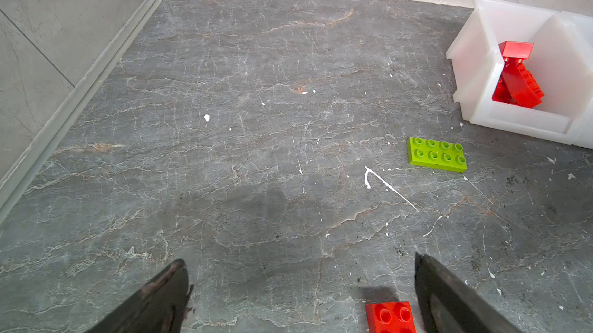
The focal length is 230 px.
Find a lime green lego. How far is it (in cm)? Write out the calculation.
Location: (430, 153)
Opposite edges: (408, 150), (465, 159)
Size in the image = sqrt((465 - 408)^2 + (159 - 150)^2) = 58 px
Actual size ≈ 6.6 cm
Depth = focal length * actual size / size in the image = 230 * 6.6 / 58 = 26.2 cm
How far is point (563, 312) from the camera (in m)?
0.21
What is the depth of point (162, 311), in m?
0.08
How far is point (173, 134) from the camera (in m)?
0.27
